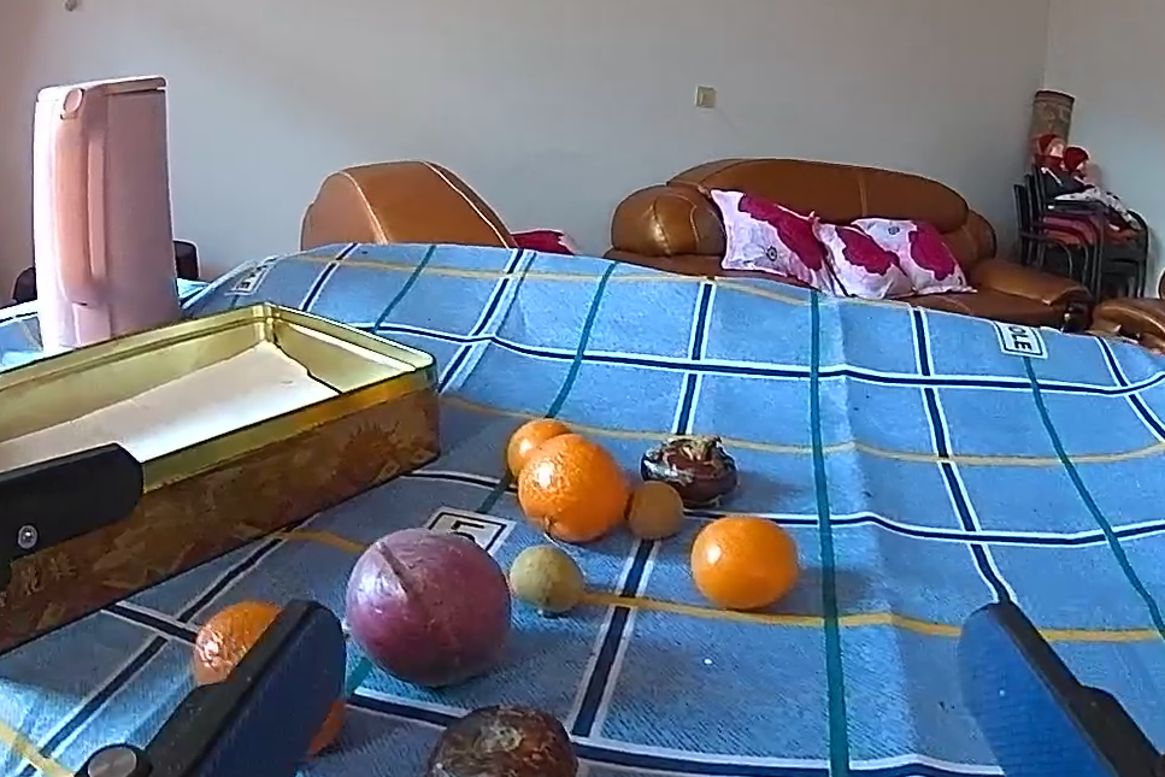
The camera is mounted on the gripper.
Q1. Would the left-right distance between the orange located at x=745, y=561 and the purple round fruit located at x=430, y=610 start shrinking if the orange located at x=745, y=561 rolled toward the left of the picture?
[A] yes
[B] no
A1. A

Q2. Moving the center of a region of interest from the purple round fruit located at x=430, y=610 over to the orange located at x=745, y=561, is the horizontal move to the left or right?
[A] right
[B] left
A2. A

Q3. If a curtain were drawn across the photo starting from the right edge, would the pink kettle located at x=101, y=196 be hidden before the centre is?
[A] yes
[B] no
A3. B

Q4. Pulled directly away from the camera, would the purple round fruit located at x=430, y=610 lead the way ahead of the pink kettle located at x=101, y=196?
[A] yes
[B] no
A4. B

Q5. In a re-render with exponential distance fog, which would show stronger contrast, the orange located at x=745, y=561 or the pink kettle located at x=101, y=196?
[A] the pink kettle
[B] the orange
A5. B

